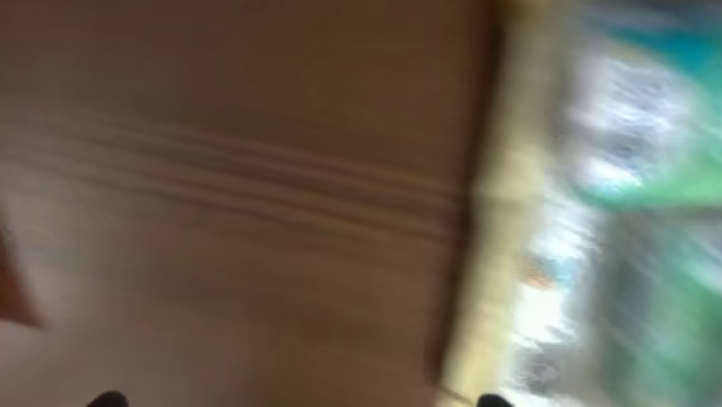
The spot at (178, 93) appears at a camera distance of 27.1 centimeters.
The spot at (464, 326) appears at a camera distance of 25.8 centimeters.
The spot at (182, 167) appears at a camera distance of 28.4 centimeters.
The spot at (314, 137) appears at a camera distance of 26.3 centimeters.
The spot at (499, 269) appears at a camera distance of 23.8 centimeters.
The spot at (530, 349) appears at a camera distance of 24.5 centimeters.
